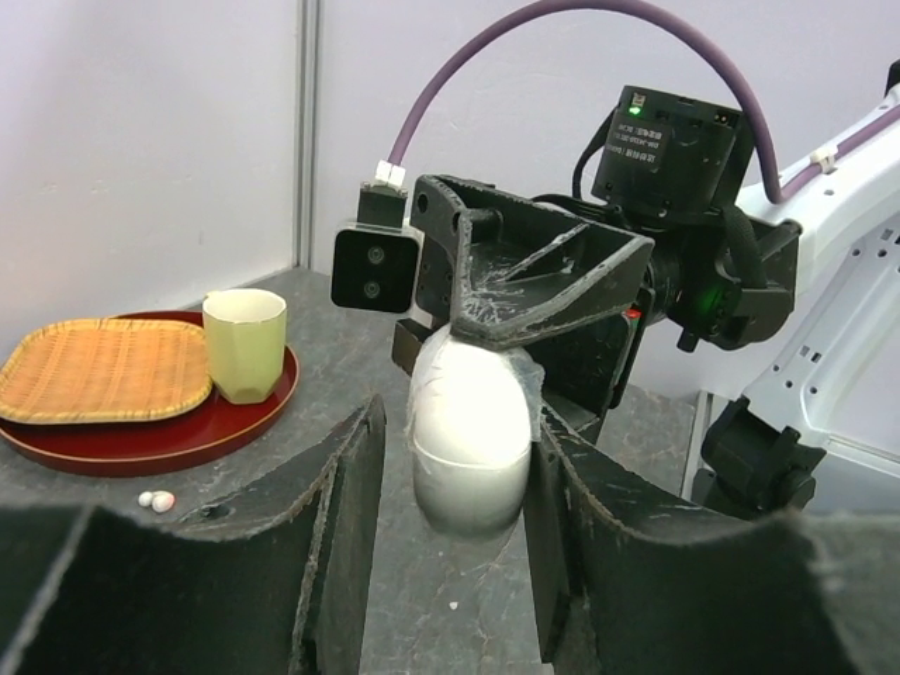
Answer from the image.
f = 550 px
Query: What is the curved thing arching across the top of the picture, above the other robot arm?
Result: A purple cable
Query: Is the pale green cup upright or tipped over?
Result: The pale green cup is standing upright.
Query: How much does the object @ column 471, row 408 measure along its longest side? Answer in centimetres. Use a full sentence.
Result: The length of the object @ column 471, row 408 is about 4.2 cm.
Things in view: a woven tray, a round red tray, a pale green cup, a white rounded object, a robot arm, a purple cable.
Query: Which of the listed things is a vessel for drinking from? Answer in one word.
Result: Cup
